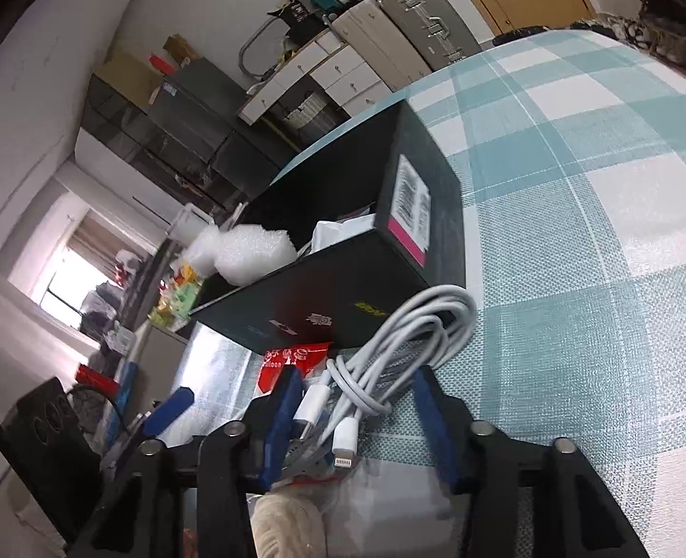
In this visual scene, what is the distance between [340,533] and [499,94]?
1.231ft

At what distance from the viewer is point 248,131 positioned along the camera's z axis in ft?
6.608

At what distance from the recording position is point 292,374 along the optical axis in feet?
0.345

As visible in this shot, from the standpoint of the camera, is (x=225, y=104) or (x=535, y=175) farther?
(x=225, y=104)

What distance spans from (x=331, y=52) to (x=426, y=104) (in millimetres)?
1620

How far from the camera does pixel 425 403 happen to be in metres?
0.093

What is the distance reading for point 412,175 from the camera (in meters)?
0.116

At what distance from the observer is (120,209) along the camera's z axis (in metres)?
2.741

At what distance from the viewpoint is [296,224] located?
26.3 centimetres

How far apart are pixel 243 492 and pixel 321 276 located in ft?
0.259

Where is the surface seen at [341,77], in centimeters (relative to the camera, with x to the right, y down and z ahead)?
(-2.5, -128.9, 155.1)

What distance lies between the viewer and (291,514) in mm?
108

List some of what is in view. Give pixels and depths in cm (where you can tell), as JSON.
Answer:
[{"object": "open black cardboard box", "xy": [324, 285], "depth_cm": 11.6}, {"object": "teal-and-white checked bench", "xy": [605, 209]}, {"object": "coiled white charging cable", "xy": [405, 338]}]

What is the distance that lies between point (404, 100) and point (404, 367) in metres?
0.143

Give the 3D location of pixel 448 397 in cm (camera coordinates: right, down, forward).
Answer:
(3.5, 3.9, 8.7)

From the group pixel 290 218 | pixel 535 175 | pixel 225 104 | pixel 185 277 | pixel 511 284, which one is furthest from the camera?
pixel 225 104

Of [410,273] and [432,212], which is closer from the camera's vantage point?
[410,273]

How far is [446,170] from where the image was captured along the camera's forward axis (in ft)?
0.519
